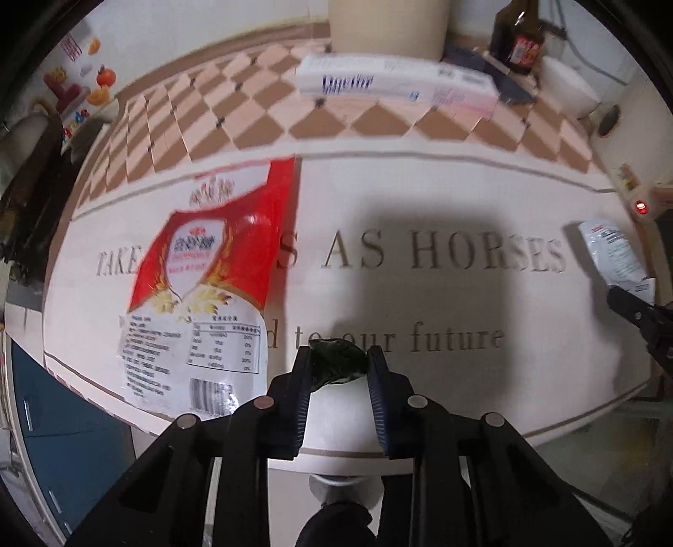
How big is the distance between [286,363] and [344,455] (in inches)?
3.09

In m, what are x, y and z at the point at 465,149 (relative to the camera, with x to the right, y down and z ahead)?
(0.124, -0.134, 0.207)

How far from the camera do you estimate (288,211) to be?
205mm

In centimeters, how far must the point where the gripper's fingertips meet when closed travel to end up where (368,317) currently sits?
5.1

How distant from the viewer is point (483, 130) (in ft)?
0.705

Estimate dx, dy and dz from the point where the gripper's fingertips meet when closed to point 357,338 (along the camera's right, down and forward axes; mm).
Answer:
(12, 3, 42)

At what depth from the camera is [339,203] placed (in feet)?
0.665

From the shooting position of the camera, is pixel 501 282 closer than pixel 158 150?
Yes

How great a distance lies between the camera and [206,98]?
0.283 m

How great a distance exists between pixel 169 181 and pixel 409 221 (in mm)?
278

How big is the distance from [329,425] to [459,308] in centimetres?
12.4

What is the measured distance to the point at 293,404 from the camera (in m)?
0.076

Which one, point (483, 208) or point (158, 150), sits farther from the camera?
point (158, 150)

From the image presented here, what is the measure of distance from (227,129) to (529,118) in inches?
15.71

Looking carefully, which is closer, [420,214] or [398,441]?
[398,441]

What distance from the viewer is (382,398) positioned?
0.080m

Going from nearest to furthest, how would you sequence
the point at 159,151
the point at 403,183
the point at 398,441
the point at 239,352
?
the point at 398,441 < the point at 239,352 < the point at 403,183 < the point at 159,151

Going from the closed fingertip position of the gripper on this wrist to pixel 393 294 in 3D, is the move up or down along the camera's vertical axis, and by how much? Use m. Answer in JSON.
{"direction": "up", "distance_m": 0.027}

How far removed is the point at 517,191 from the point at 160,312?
342 millimetres

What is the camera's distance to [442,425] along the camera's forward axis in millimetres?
63

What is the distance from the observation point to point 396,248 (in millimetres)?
187

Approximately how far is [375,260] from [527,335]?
0.138 m

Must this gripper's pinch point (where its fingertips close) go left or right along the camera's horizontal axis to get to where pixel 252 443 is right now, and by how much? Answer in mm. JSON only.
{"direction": "left", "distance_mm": 23}

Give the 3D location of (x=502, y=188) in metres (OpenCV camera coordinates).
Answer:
(0.150, -0.089, 0.191)

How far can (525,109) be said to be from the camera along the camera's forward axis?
22.3 centimetres

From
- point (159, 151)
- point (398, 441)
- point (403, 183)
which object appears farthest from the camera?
point (159, 151)

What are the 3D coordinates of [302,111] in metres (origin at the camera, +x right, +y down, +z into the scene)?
(-0.044, -0.197, 0.242)
